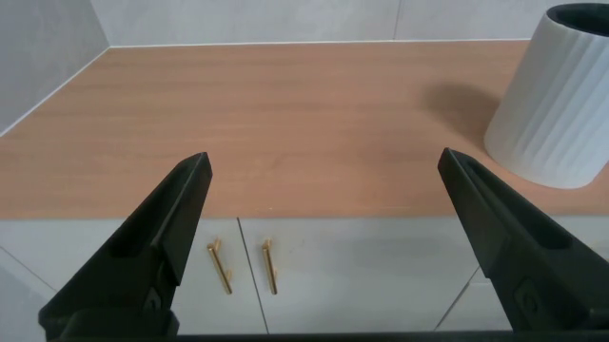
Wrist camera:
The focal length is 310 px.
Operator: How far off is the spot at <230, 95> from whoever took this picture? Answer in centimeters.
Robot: 61.6 centimeters
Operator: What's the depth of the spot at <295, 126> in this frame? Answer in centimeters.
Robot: 52.5 centimeters
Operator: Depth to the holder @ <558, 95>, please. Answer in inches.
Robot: 13.5 inches
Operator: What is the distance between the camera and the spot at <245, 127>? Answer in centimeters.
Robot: 52.7 centimeters
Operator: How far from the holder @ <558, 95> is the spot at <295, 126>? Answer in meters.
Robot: 0.350 meters
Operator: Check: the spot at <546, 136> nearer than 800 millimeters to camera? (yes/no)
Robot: Yes
